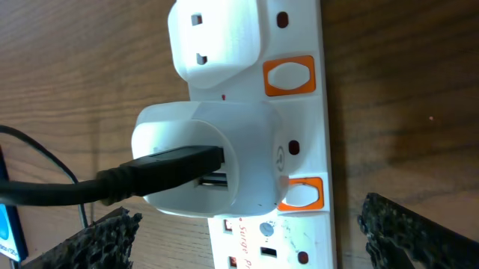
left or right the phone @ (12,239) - Left
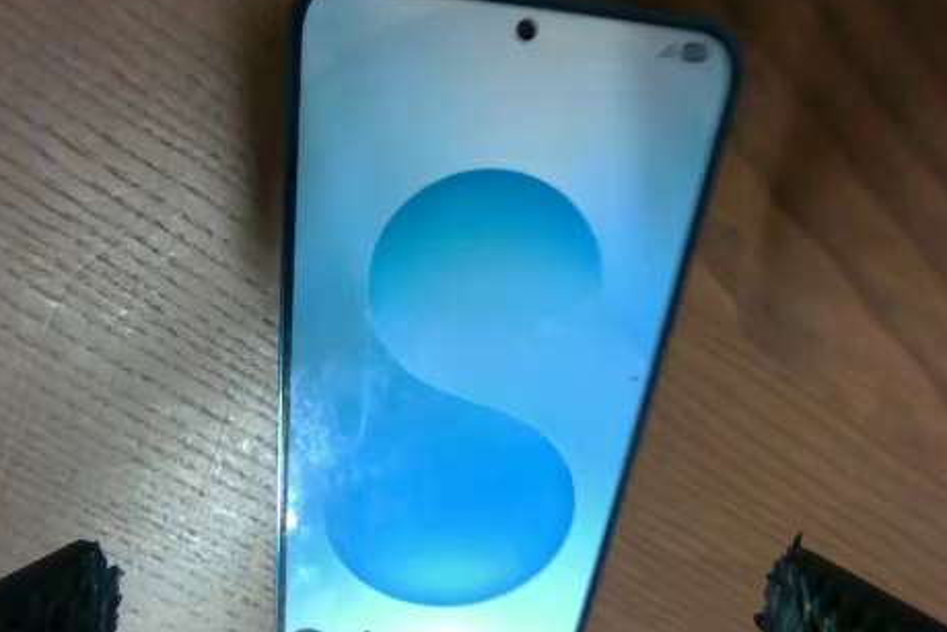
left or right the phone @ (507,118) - Right
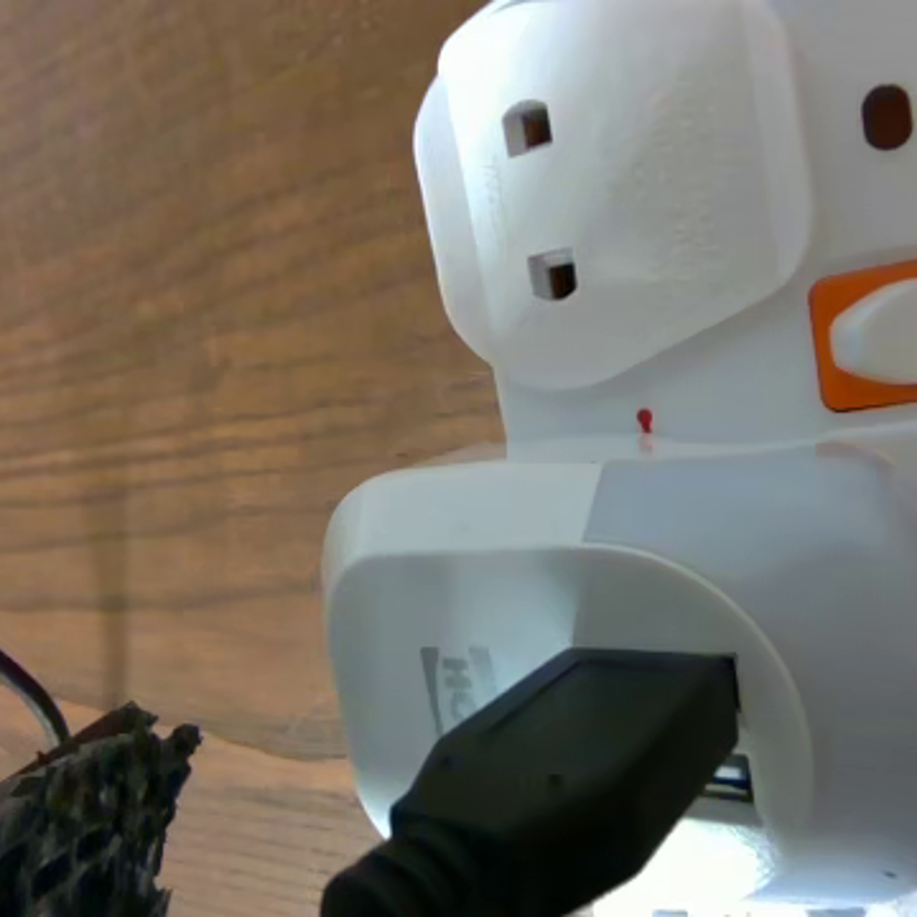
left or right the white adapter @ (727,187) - Right
